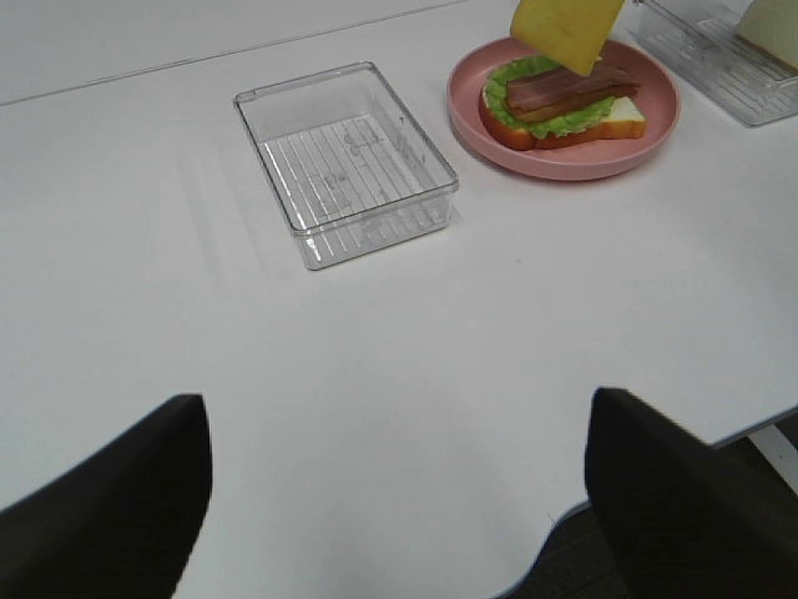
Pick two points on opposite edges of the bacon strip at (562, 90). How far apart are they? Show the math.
Physical size ≈ 12.1 cm
Edges: (507, 105), (628, 73)
Apparent size = √((628 − 507)² + (105 − 73)²) = 125 px
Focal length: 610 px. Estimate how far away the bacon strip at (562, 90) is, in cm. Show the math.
Depth = focal length × physical size / apparent size = 610 × 12.1 / 125 = 59.0 cm
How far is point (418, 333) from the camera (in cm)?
43.2
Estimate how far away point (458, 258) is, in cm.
47.8
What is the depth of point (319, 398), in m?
0.401
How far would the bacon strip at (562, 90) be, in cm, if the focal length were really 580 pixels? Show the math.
Depth = focal length × physical size / apparent size = 580 × 12.1 / 125 = 56.1 cm
